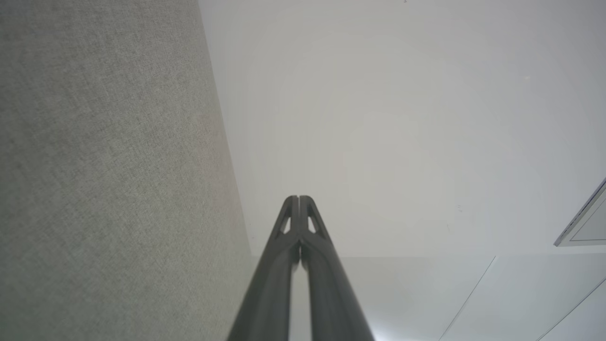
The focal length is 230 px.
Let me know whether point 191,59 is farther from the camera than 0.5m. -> no
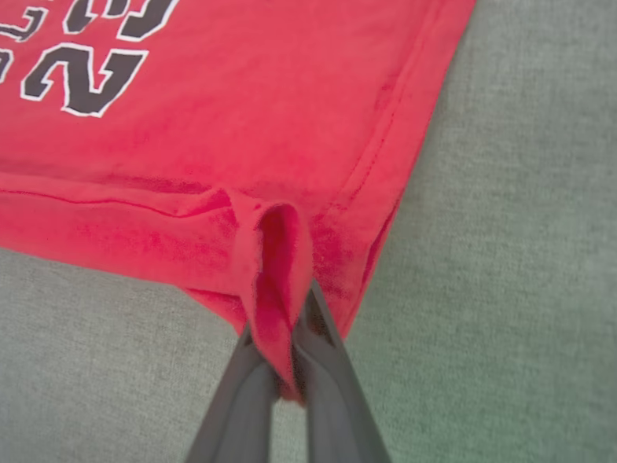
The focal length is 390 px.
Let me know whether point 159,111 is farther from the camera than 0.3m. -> no
